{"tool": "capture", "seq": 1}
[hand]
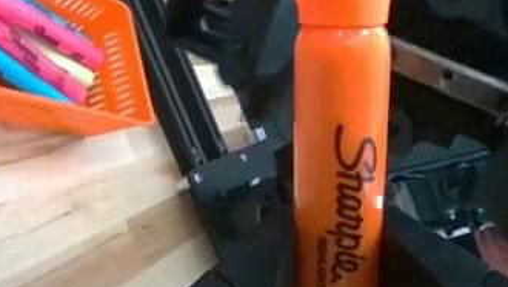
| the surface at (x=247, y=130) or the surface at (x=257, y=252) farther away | The surface at (x=247, y=130) |
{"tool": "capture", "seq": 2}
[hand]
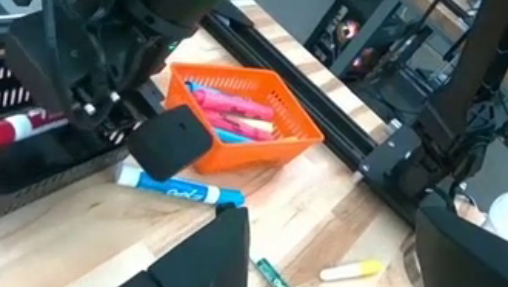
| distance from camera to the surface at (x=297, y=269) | 469 millimetres |
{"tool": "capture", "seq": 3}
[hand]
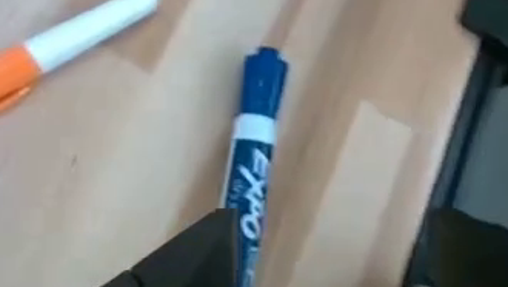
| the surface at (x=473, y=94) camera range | 252 millimetres |
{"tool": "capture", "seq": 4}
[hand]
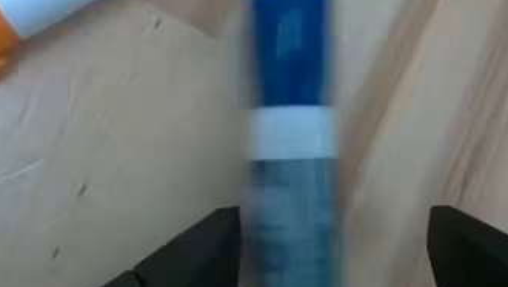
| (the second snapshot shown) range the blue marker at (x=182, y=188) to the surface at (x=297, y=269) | 132 millimetres |
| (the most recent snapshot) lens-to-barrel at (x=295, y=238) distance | 93 millimetres |
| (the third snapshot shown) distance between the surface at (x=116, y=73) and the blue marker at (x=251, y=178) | 64 millimetres |
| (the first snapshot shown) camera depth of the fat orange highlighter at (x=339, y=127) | 85 millimetres |
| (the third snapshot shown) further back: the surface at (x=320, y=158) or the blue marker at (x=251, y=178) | The surface at (x=320, y=158) |
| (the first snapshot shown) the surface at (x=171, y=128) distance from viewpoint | 504 millimetres |
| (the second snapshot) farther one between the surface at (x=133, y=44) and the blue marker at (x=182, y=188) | The blue marker at (x=182, y=188) |
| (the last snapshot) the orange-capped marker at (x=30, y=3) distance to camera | 89 millimetres |
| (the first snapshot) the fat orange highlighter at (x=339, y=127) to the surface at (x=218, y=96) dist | 542 millimetres |
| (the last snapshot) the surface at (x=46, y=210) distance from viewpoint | 96 millimetres |
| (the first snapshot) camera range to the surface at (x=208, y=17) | 187 millimetres |
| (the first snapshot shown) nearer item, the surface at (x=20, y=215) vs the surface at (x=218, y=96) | The surface at (x=20, y=215) |
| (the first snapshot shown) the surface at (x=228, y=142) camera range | 594 millimetres |
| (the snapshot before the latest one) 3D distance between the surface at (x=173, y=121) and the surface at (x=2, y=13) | 69 millimetres |
